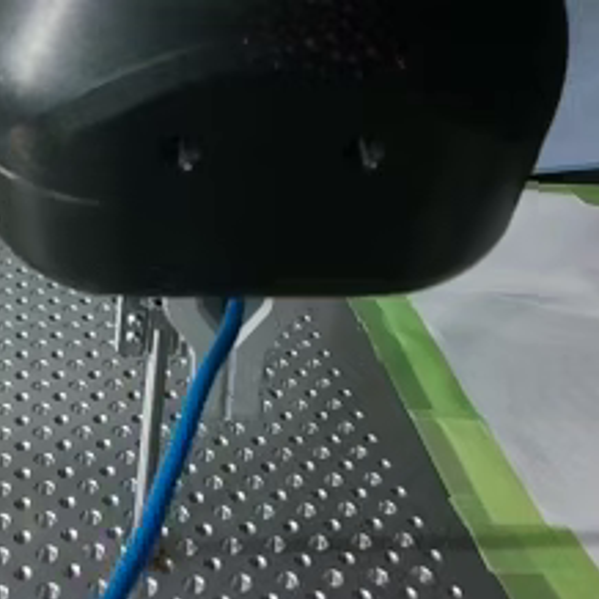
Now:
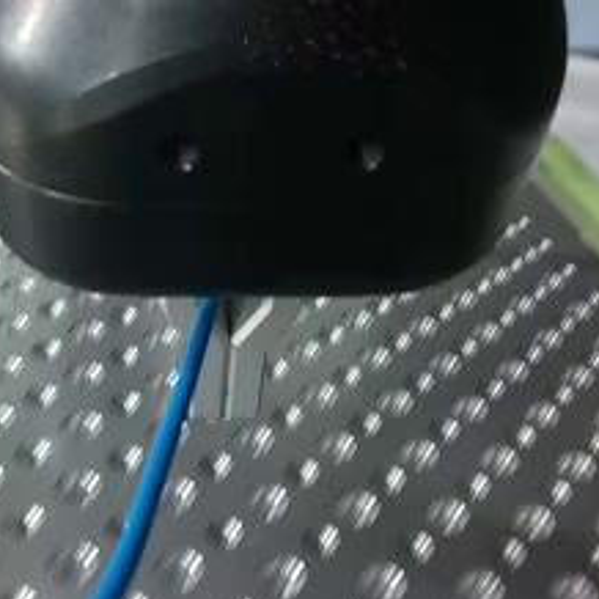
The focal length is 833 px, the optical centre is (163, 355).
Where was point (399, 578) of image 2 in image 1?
out of view
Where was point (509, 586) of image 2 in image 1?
out of view
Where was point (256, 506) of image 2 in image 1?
out of view
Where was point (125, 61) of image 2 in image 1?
moved
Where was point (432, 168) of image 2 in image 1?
on the gripper
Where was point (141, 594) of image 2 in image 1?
out of view
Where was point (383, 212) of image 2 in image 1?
on the gripper
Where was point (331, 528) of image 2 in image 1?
out of view
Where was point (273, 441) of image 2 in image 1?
out of view
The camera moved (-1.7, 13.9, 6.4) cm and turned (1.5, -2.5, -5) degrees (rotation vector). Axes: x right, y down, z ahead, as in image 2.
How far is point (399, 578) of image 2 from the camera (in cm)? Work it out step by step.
Match in image 1: out of view, so can't triangulate
Depth ≈ 16.4 cm
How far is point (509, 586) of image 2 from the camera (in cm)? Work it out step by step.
Match in image 1: out of view, so can't triangulate
Depth ≈ 16.6 cm
